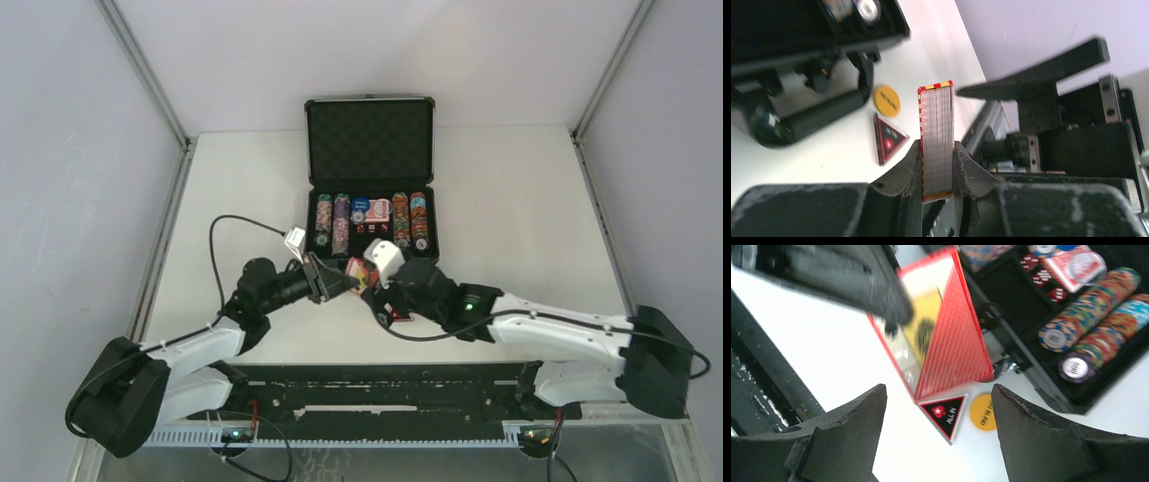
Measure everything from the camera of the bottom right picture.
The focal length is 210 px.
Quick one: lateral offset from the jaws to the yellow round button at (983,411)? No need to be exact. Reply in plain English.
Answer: From here, 0.06 m to the right.
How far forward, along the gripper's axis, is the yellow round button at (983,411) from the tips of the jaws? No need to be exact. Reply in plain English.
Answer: The yellow round button at (983,411): 0.04 m.
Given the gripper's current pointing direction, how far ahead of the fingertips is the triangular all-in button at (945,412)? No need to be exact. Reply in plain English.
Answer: The triangular all-in button at (945,412): 0.04 m.
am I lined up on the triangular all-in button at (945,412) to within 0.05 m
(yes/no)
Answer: No.
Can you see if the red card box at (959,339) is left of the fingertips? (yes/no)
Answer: No.
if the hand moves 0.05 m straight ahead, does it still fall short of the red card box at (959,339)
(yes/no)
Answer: No.
